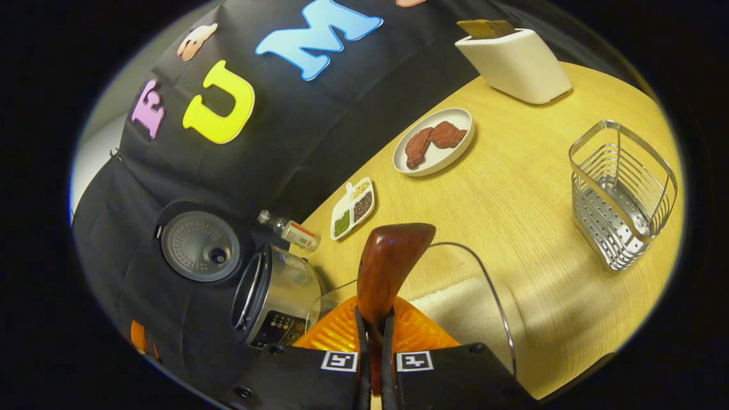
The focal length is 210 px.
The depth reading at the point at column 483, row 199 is 264 mm.
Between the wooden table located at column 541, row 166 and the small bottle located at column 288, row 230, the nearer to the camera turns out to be the wooden table.
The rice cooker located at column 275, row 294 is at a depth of 271 mm.
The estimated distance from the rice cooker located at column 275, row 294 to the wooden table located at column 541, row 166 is 453 mm.
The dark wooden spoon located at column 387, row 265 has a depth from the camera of 84 mm.
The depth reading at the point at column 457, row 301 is 206 mm.
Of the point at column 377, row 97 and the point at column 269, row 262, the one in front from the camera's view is the point at column 269, row 262.
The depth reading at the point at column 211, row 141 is 617 mm.
